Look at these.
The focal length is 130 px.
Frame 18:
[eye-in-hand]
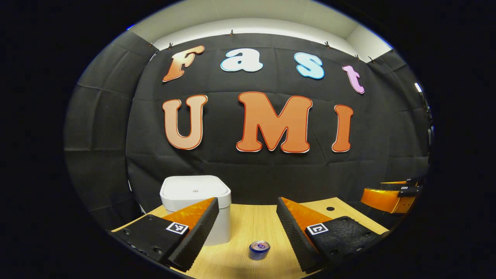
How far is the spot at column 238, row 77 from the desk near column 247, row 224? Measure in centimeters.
Approx. 87.4 cm.
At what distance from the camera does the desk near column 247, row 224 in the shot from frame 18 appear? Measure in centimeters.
Approx. 48.7 cm.
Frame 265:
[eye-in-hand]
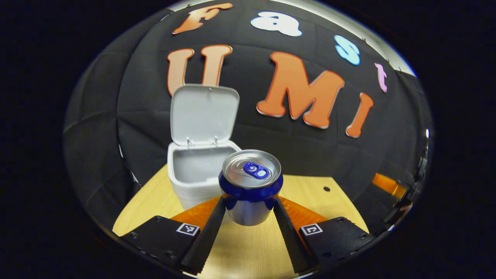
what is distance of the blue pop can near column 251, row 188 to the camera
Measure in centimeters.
Approx. 9.1 cm.
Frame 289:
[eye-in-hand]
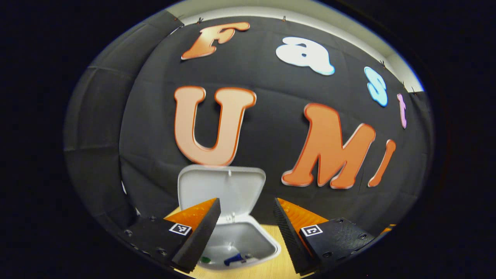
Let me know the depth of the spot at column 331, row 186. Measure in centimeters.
Approx. 40.1 cm.
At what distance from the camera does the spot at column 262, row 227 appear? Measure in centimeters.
Approx. 25.7 cm.
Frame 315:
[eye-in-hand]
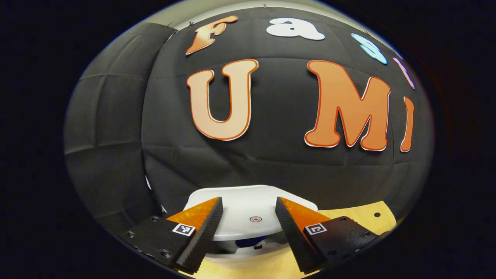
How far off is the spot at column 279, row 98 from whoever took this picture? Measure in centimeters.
Approx. 35.8 cm.
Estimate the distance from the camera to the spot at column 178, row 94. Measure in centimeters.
Approx. 47.6 cm.
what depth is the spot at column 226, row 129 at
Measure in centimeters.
Approx. 42.8 cm.
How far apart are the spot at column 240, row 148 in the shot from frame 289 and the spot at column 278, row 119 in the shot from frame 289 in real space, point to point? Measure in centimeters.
Approx. 16.4 cm.
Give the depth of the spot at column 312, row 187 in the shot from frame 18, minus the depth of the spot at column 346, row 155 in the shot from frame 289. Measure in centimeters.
24.5 cm.
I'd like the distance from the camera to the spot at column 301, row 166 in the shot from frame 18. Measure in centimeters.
Approx. 60.1 cm.
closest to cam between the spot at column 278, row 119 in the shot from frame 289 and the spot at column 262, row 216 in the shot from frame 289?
The spot at column 278, row 119 in the shot from frame 289.
